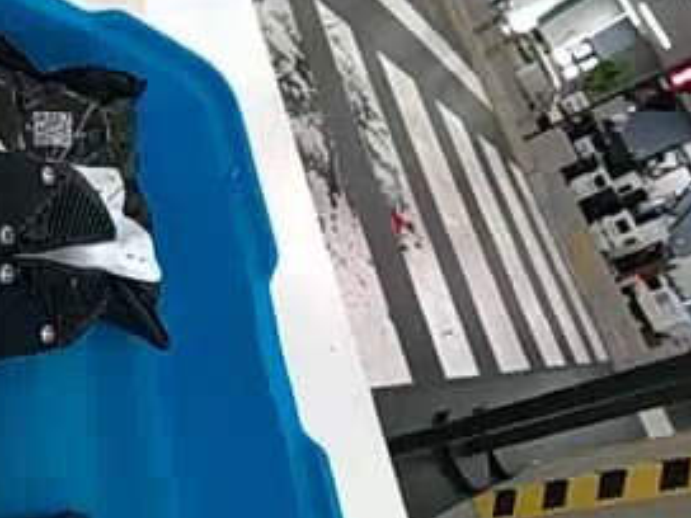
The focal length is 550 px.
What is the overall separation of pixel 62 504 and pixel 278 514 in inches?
3.35

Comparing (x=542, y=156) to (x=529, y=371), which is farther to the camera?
(x=542, y=156)

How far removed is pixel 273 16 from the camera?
2.54 m

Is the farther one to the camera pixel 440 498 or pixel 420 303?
pixel 420 303

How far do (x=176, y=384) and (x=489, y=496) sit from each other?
2.08 metres

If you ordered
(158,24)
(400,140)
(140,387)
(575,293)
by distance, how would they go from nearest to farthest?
(140,387)
(158,24)
(400,140)
(575,293)

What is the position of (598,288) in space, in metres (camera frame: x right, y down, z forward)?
(2.906, 0.337, 6.726)

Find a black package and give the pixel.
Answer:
(95, 112)

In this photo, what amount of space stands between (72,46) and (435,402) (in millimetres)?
2163

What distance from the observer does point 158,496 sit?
236 mm

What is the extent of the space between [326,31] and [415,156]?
0.89 metres

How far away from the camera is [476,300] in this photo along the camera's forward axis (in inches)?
124.73

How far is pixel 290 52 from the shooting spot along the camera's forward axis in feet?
8.31

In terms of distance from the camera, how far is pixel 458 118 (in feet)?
15.95

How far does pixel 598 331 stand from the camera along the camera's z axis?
5.87m

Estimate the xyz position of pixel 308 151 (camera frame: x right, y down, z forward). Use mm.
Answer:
(-156, -442, 2250)

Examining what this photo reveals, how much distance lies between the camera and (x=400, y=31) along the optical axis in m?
4.48

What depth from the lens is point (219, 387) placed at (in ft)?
0.81
